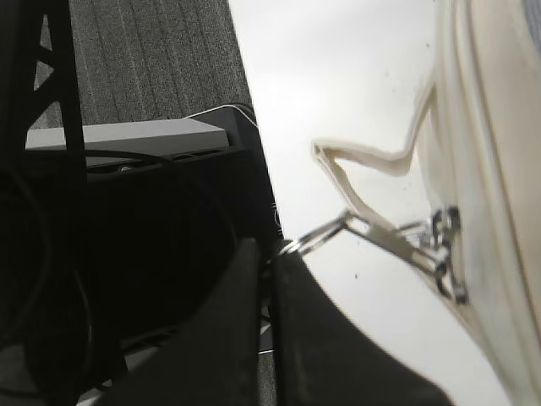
Query: Give me the range from the camera to pixel (338,54). A rough figure will do.
Result: 243 mm
Query: Of pixel (139,74) and pixel (45,342), which sits deeper in the scene?
Result: Pixel (139,74)
Query: What is the range offset of pixel (12,370) behind pixel (447,351)? A rough figure will do.
Result: 91 mm
Query: Pixel (362,63) and pixel (353,376): which of them is farther from the lens?
Result: Pixel (362,63)
